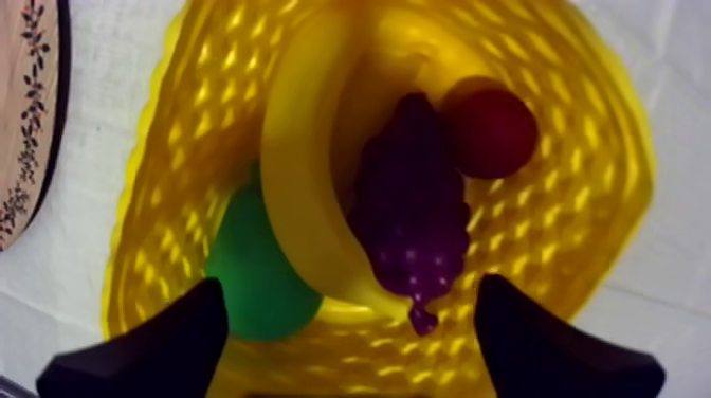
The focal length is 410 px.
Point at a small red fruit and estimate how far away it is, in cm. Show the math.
Position in the image: (489, 128)
Edges: (478, 89), (508, 175)
Size in the image = sqrt((508 - 478)^2 + (175 - 89)^2) = 91 px
True size: about 4.4 cm
Distance from the camera = focal length * true size / size in the image = 410 * 4.4 / 91 = 19.8 cm
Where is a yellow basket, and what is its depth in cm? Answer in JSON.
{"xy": [577, 228], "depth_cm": 17.0}
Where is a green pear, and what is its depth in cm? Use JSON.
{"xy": [255, 270], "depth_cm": 19.0}
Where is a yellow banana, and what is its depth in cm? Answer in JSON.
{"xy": [301, 191], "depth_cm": 16.6}
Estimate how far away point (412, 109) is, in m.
0.19
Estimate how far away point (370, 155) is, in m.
0.20
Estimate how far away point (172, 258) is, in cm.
15.8
